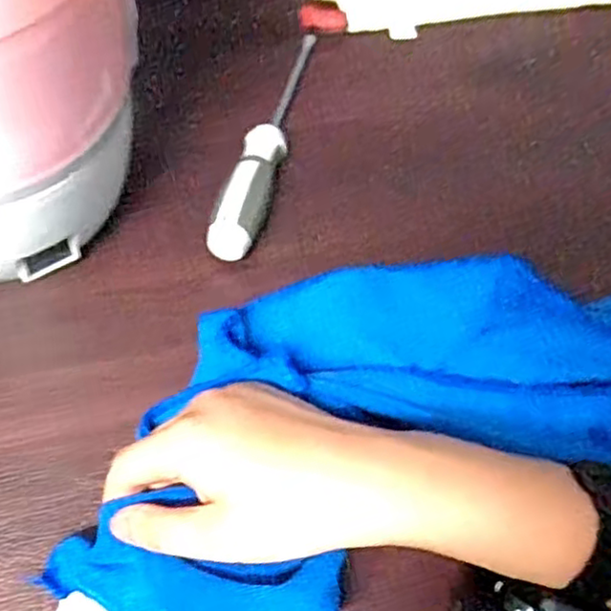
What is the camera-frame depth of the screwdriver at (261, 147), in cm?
40.7
